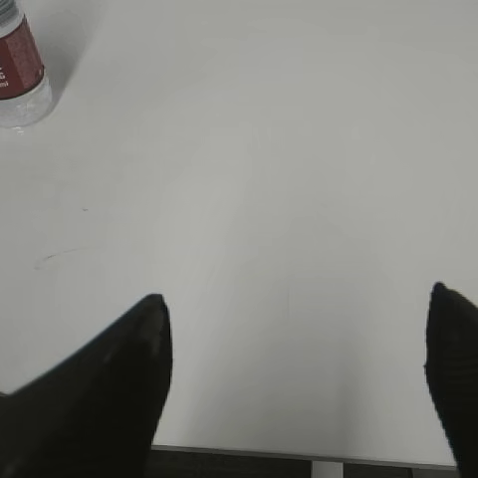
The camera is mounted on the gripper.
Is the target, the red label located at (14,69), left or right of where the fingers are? left
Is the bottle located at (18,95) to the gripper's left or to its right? left
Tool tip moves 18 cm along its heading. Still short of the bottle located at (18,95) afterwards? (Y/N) Y.
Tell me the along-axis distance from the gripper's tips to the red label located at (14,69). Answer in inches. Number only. 11.5
